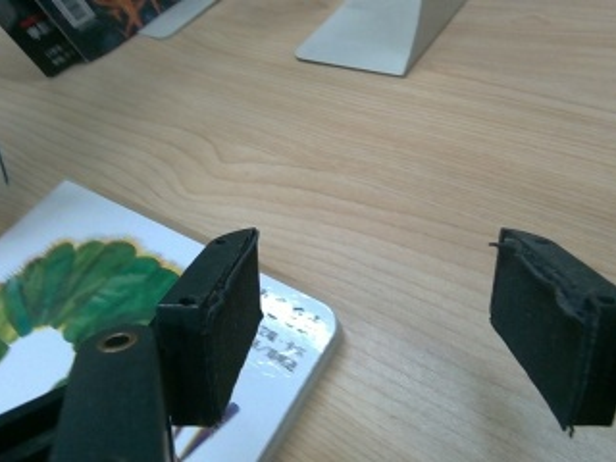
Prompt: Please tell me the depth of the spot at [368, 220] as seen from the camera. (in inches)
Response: 7.1 inches.

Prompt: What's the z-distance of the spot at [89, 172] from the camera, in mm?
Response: I'd estimate 262 millimetres.

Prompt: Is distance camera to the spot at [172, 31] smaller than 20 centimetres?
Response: no

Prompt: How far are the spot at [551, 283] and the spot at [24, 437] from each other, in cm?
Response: Estimated: 9.0 centimetres.

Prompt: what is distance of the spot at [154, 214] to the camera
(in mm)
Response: Around 221 millimetres.

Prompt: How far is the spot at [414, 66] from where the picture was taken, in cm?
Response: Its depth is about 23.6 centimetres.

